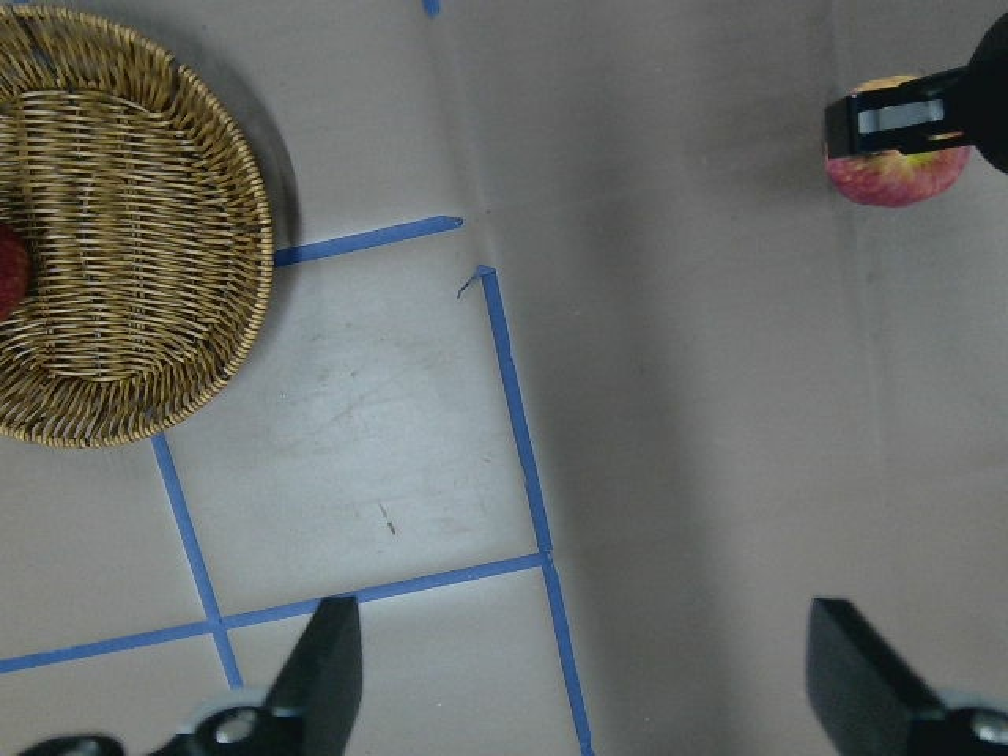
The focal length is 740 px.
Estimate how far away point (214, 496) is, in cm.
49.9
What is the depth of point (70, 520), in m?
0.499
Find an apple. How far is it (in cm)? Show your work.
Pixel: (16, 268)
Endpoints: (14, 232), (14, 307)
Size in pixels = 307 - 232 = 75 px
Actual size: about 4.5 cm
Distance = focal length * actual size / size in pixels = 740 * 4.5 / 75 = 44.4 cm
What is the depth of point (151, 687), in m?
0.532
